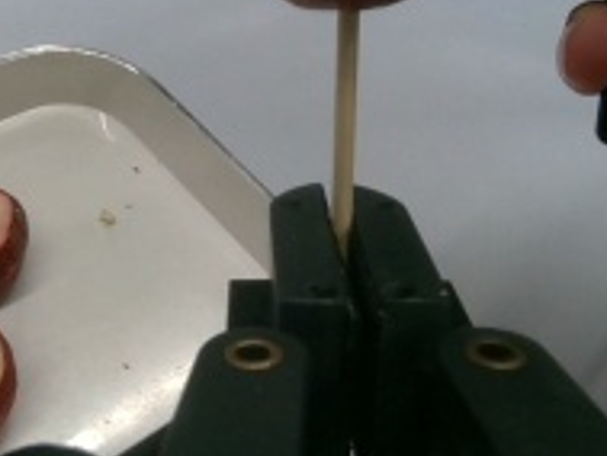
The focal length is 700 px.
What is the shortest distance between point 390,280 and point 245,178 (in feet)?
0.423

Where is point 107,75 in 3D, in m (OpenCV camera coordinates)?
(-0.062, -0.048, 0.215)

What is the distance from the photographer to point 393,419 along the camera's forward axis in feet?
0.255

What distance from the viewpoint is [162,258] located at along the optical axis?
0.196m

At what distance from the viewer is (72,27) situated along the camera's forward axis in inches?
9.65

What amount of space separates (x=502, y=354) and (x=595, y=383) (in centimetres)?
17.8

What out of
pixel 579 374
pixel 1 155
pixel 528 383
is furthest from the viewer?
pixel 579 374

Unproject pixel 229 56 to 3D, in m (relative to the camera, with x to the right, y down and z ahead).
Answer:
(-0.029, -0.067, 0.267)

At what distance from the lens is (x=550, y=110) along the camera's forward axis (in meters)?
0.326

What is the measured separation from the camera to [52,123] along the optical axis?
0.693 ft

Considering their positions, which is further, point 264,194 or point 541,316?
point 541,316

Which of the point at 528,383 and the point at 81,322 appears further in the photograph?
the point at 81,322

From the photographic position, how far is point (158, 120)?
21.5cm

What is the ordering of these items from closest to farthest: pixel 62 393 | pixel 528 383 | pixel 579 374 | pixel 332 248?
pixel 528 383, pixel 332 248, pixel 62 393, pixel 579 374

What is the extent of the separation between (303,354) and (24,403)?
0.111 meters

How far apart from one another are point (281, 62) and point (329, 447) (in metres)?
0.218

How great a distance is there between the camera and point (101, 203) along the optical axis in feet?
0.653

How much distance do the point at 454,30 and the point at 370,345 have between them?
0.962 feet

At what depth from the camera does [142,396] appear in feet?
0.555

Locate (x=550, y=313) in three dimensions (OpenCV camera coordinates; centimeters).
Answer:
(8.3, 2.9, 24.3)

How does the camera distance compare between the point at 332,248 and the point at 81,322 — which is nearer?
the point at 332,248

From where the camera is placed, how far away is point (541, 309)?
243 millimetres
